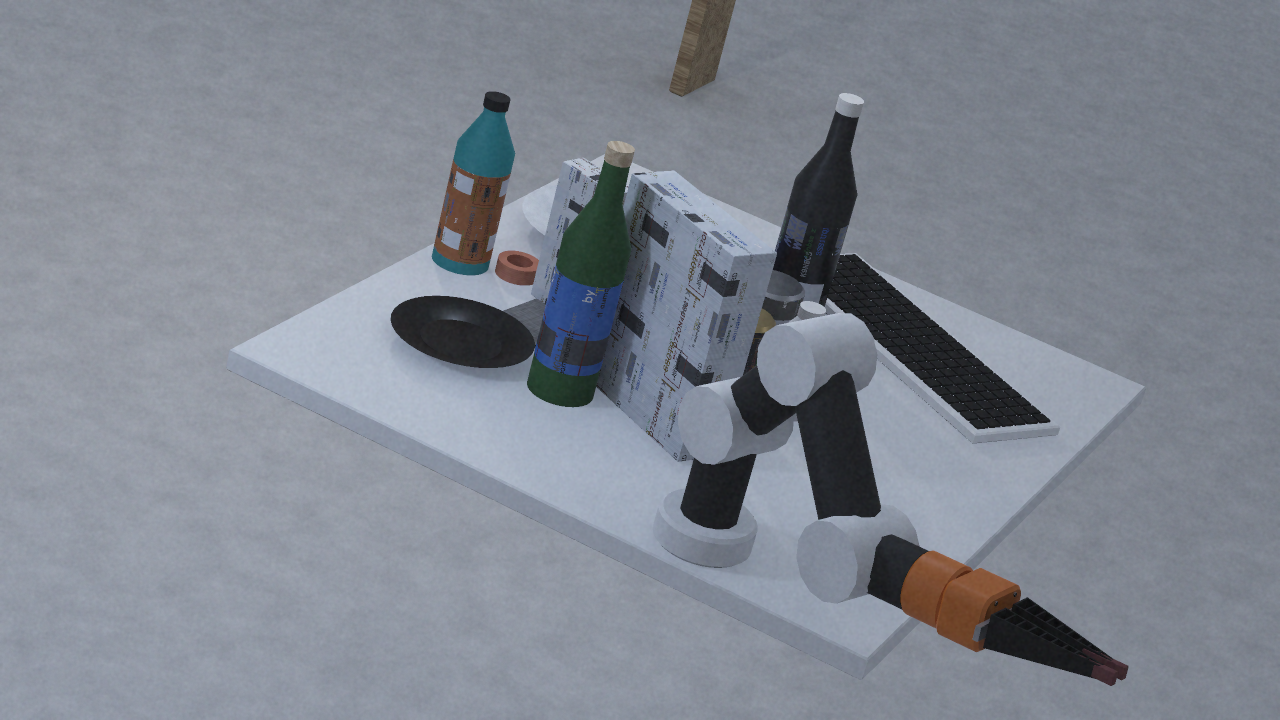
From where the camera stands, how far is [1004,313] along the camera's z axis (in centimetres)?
542.8

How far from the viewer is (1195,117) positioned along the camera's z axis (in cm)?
662.2

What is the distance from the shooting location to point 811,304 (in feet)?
10.863

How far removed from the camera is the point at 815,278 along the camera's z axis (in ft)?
11.438

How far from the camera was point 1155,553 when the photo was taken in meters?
4.735

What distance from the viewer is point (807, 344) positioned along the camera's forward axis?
283.1 cm

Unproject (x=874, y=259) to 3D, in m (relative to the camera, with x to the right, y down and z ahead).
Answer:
(0.439, -0.188, 5.508)

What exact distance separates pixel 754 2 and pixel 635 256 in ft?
11.422

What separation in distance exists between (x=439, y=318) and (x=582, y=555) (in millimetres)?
1037

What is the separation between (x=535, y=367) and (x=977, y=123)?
10.426 feet

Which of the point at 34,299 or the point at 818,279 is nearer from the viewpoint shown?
the point at 818,279

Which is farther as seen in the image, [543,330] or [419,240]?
[419,240]

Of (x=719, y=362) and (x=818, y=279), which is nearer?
(x=719, y=362)

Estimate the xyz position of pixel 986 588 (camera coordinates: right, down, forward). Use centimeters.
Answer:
(32.0, 21.1, 271.6)

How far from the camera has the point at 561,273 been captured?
10.451 feet

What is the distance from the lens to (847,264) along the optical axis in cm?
371.7

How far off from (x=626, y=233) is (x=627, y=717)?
3.291 ft
